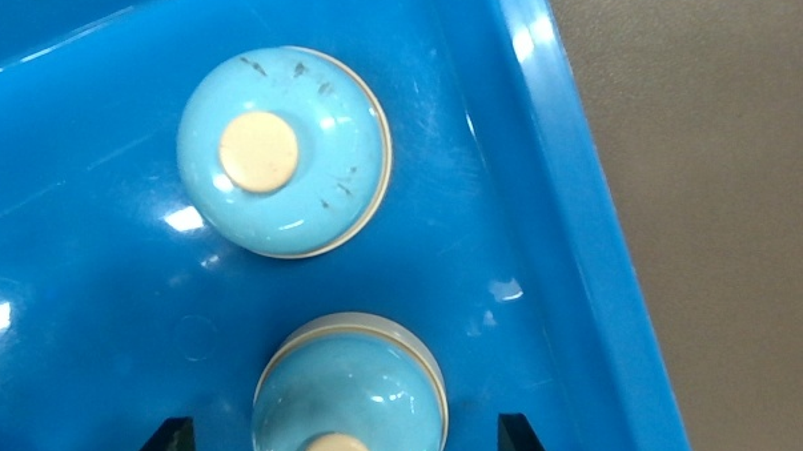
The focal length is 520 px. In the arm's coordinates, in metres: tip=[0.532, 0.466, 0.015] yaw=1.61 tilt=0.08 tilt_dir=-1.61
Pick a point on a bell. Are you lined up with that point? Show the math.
Bell: at (348, 422)
Going straight down, the gripper lands at: (345, 424)
Error right in the image ~ 0.003 m
Error up in the image ~ 0.012 m
Image right, in the arm's axes = (cos(yaw), sin(yaw)) = (cos(1.61), sin(1.61)) = (-0.039, 0.999)
Image up, in the arm's axes = (-sin(yaw), cos(yaw)) = (-0.999, -0.039)
Move = error right * image right + error up * image up = 0.003 * (-0.039, 0.999) + 0.012 * (-0.999, -0.039) = (-0.012, 0.003) m
Goal = tip + move = (0.532, 0.466) + (-0.012, 0.003) = (0.520, 0.469) m
Length of the move = sqrt((-0.012)**2 + 0.003**2) = 0.012 m
Lined up (within 0.02 m)? 0.012 < 0.02, so yes
